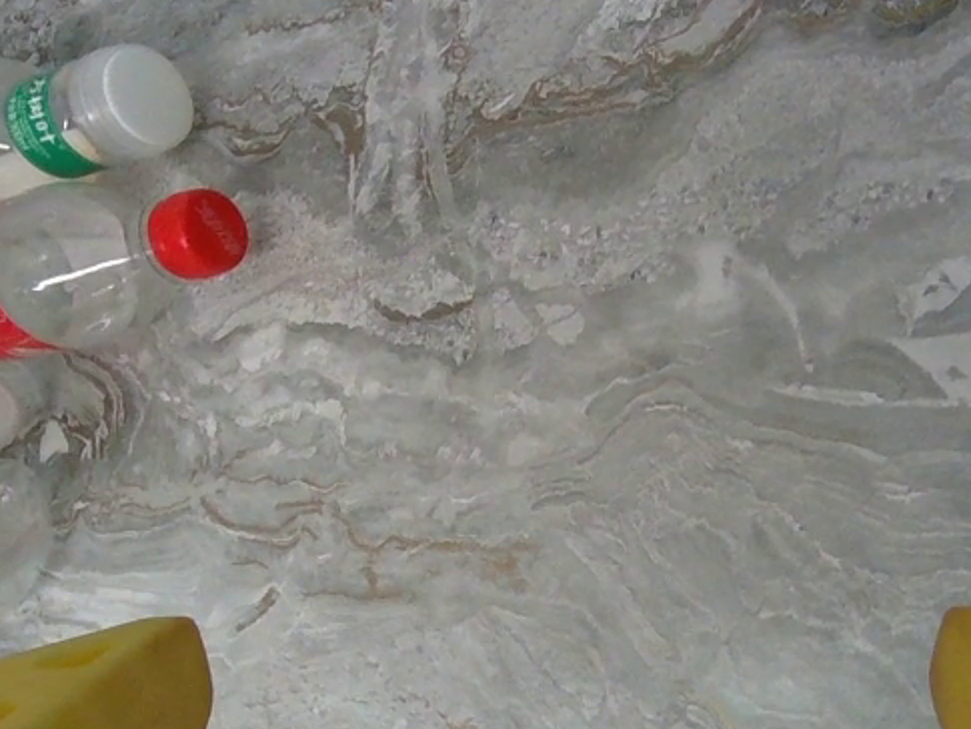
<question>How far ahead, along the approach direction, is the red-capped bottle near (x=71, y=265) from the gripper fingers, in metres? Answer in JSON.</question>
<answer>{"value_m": 0.189}</answer>
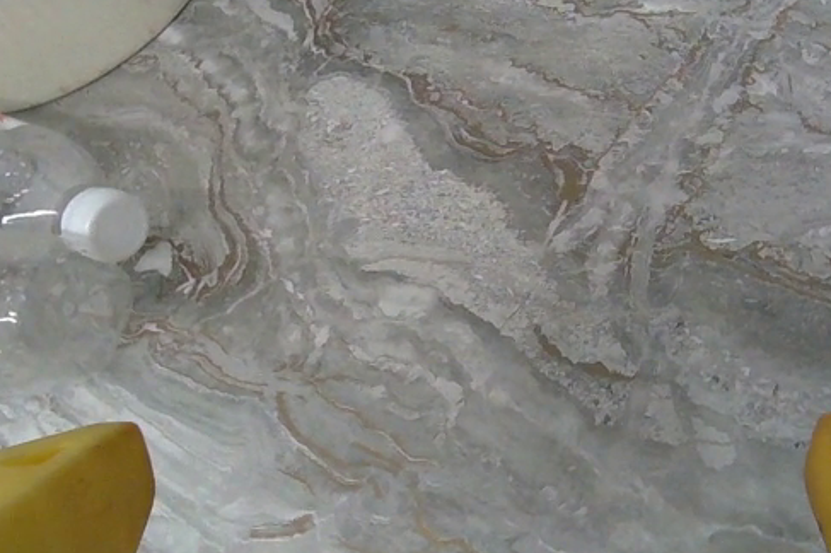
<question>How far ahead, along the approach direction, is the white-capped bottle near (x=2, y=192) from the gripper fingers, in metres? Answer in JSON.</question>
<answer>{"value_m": 0.201}</answer>
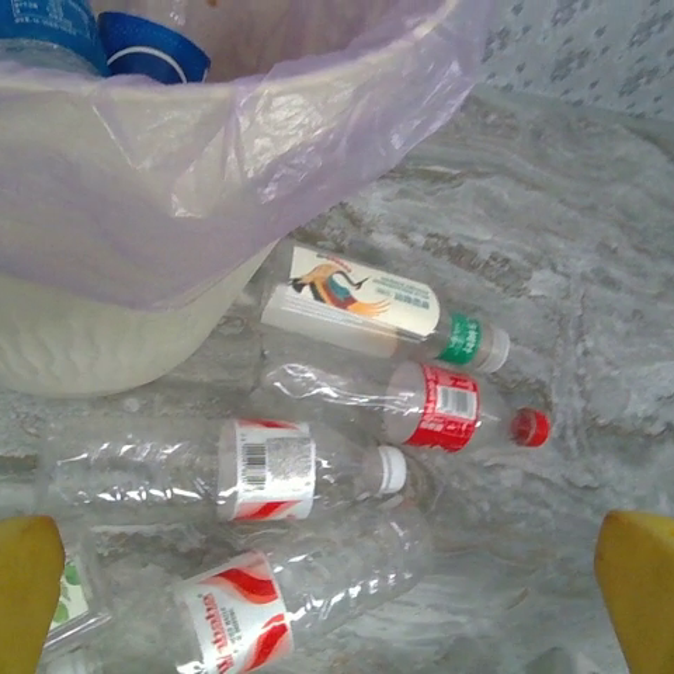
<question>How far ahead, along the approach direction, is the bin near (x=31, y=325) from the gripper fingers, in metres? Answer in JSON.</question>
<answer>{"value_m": 0.129}</answer>
